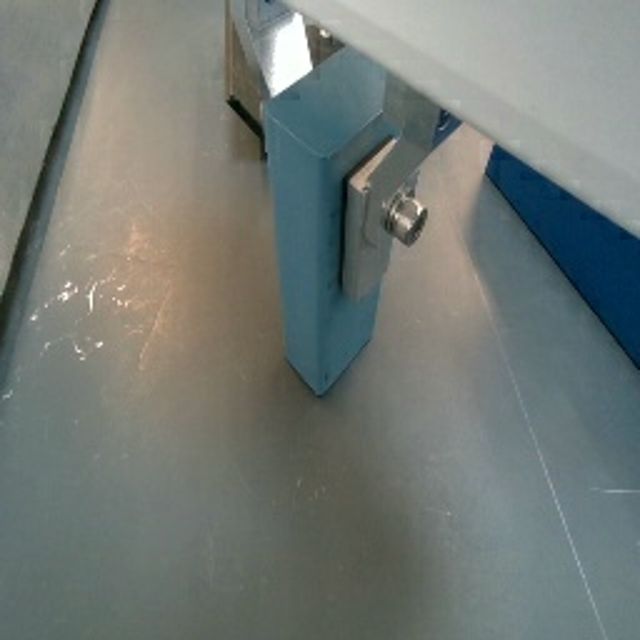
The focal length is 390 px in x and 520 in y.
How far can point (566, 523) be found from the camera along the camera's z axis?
15.7 centimetres

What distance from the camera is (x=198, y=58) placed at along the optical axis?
31.4 centimetres

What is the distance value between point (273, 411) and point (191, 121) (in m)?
0.18

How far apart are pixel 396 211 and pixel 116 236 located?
0.582 feet

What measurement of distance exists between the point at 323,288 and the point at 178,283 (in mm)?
103

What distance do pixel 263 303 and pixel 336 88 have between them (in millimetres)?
103

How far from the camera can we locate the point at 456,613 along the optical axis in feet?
0.47

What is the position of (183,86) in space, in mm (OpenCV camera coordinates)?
(-99, -134, 296)

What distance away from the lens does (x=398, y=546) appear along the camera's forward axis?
154mm

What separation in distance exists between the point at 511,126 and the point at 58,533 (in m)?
0.19

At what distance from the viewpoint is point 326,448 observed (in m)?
0.17

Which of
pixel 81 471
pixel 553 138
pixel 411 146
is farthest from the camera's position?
pixel 81 471

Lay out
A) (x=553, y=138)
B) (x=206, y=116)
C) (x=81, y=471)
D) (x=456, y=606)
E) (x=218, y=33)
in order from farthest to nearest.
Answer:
(x=218, y=33)
(x=206, y=116)
(x=81, y=471)
(x=456, y=606)
(x=553, y=138)

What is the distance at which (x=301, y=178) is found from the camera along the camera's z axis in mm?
118

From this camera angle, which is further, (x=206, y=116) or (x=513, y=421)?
(x=206, y=116)

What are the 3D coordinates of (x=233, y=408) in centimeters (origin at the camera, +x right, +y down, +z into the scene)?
(-3.6, 3.1, 18.0)

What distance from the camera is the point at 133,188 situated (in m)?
0.25

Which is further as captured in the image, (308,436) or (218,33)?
(218,33)

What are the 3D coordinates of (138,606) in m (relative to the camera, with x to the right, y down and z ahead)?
(-0.065, 0.081, 0.145)

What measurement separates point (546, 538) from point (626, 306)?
0.316ft

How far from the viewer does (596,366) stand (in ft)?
0.62

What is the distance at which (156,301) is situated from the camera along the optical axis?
0.21 meters

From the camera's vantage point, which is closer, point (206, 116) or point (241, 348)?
point (241, 348)
